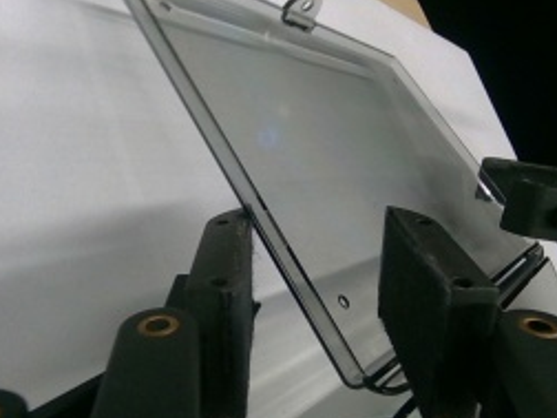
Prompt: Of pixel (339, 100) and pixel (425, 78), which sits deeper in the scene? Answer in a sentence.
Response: Pixel (425, 78) lies farther out.

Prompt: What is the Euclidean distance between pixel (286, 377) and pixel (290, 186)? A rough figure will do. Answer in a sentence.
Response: My estimate is 0.07 m.

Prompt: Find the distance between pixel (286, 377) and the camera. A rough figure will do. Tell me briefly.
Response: About 0.12 m from the camera.

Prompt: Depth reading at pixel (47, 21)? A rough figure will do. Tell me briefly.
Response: 0.12 m or so.

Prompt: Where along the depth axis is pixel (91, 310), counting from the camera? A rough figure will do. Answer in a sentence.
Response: The camera is 0.10 m from pixel (91, 310).

